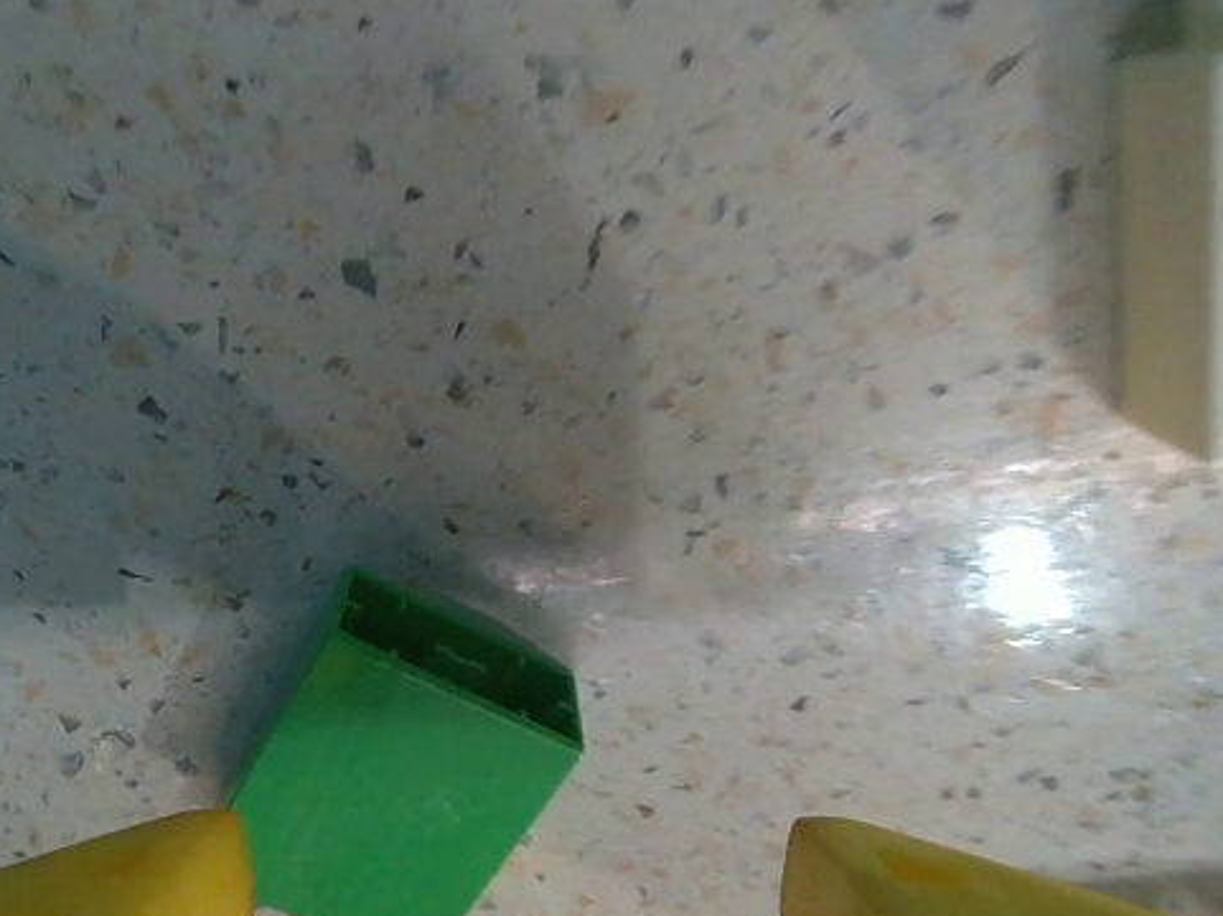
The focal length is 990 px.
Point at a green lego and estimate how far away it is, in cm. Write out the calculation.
Location: (408, 762)
Edges: (280, 711), (519, 837)
Size in the image = √((519 − 280)² + (837 − 711)²) = 270 px
Real size ≈ 3.1 cm
Depth = focal length × real size ÷ size in the image = 990 × 3.1 ÷ 270 = 11.4 cm
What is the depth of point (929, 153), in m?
0.099
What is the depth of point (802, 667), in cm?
12.2
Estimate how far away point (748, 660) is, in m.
0.122
